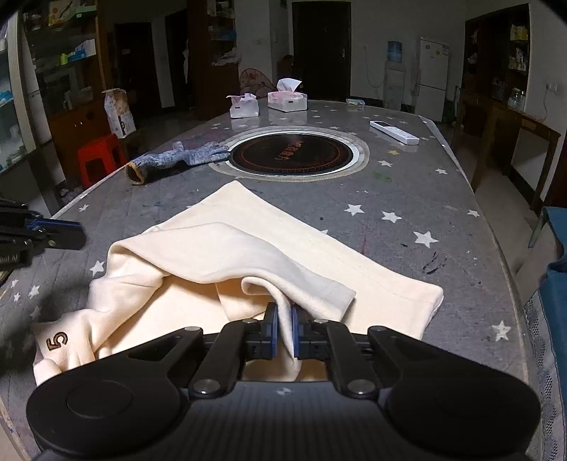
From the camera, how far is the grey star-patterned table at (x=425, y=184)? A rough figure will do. 0.37 metres or so.
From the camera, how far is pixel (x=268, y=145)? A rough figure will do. 0.51 metres or so.
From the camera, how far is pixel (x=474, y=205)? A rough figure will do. 0.33 metres or so.
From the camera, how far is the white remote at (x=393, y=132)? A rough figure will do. 0.54 metres or so.
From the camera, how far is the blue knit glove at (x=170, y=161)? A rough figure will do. 0.40 metres or so.
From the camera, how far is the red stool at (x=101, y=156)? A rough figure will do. 1.50 metres or so.
